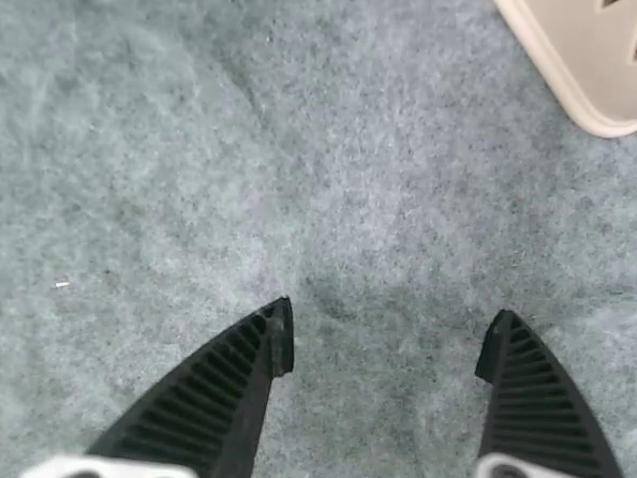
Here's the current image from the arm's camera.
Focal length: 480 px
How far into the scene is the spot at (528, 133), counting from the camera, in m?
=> I'd estimate 0.149 m.
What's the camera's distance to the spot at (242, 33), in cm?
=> The depth is 13.3 cm.
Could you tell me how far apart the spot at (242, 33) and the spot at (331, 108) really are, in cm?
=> approx 3.1 cm
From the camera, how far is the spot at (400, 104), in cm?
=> Approximately 14.2 cm.
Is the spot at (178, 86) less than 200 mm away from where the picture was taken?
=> yep
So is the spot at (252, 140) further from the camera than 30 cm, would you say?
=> nope
